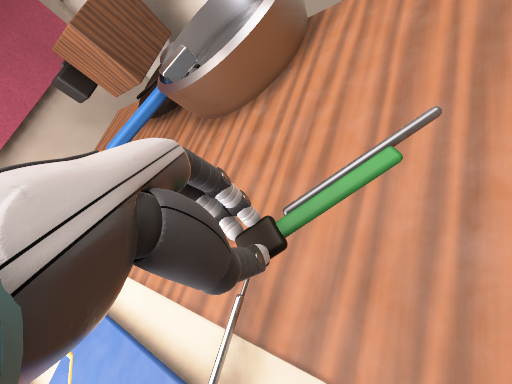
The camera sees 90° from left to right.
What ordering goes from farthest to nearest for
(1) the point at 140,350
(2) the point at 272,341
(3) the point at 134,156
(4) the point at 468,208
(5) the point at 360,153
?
(1) the point at 140,350
(5) the point at 360,153
(2) the point at 272,341
(4) the point at 468,208
(3) the point at 134,156

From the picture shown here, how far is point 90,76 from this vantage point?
4.744 feet

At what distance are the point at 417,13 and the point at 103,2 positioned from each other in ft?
4.639

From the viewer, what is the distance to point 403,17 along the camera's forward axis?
0.435 meters

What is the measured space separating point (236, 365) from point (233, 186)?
265mm

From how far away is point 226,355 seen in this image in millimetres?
336

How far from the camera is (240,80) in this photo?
0.551 meters

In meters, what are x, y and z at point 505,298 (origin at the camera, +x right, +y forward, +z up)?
(0.209, 0.213, -0.089)

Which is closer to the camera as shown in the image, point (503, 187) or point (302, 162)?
point (503, 187)

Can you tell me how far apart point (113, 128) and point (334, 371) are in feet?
4.502

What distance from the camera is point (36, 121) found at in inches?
66.97

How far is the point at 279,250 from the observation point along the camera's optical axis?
6.93 inches

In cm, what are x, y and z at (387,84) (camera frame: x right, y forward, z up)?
(20.1, 39.0, 16.4)

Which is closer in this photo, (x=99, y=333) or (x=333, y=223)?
(x=333, y=223)

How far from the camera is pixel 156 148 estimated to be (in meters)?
0.107

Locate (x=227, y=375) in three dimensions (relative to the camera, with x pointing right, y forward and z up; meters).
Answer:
(-0.036, 0.323, -0.233)

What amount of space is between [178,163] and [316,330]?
0.264 meters

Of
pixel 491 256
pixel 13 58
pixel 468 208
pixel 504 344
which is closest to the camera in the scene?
pixel 504 344

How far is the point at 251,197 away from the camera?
17.78 inches

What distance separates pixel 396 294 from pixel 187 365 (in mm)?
300

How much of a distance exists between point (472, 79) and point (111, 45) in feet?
4.810

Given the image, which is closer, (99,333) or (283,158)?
(283,158)

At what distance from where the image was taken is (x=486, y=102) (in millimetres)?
294
